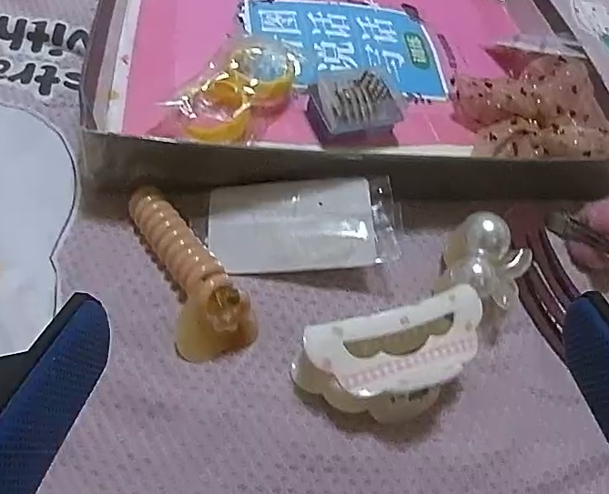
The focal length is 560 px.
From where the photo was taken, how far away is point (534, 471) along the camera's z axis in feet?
0.681

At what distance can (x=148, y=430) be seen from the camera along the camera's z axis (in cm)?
18.9

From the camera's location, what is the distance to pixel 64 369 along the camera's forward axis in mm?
97

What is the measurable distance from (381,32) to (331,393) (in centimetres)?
24.4

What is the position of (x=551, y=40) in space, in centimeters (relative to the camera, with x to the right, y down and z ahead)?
(16.9, -13.7, 33.8)

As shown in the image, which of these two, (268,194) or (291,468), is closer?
(291,468)

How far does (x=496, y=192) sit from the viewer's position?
0.928 ft

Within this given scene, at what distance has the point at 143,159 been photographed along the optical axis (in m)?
0.227

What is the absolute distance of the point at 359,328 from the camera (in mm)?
205

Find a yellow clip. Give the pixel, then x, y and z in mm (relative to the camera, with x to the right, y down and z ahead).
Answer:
(232, 99), at (-36, -72, 268)

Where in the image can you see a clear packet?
(296, 224)

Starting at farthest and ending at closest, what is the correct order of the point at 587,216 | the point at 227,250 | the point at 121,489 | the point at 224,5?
the point at 224,5 > the point at 587,216 > the point at 227,250 > the point at 121,489

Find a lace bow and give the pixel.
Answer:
[534, 113]

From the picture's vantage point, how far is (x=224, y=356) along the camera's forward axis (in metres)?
0.213

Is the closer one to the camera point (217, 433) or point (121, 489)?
point (121, 489)

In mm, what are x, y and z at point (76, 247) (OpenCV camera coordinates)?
(-96, 3, 223)

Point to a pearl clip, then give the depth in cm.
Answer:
(479, 250), 23.8 cm

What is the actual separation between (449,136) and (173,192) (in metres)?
0.161

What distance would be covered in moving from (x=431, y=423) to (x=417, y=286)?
0.213ft

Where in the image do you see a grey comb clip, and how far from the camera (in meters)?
(357, 110), 0.284 meters

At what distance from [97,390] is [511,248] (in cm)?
18.3

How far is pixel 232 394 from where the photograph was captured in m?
0.205
